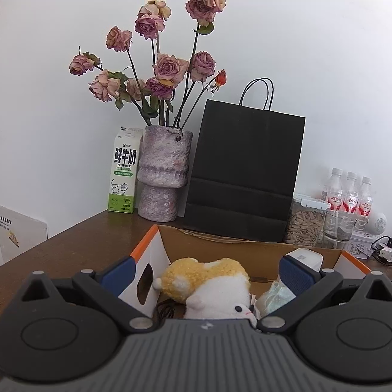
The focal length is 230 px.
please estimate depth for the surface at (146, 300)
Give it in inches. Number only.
8.6
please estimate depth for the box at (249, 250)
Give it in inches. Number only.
13.1
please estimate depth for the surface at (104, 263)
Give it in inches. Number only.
12.9
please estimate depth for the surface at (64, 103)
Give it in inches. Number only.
26.4
